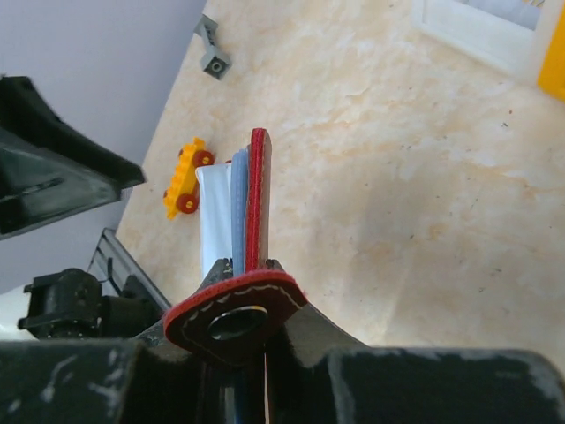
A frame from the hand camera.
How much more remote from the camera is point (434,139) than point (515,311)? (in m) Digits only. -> 0.07
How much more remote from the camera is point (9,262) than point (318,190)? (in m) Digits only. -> 0.30
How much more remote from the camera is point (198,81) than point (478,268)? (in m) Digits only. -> 0.39
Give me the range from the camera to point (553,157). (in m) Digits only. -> 0.24
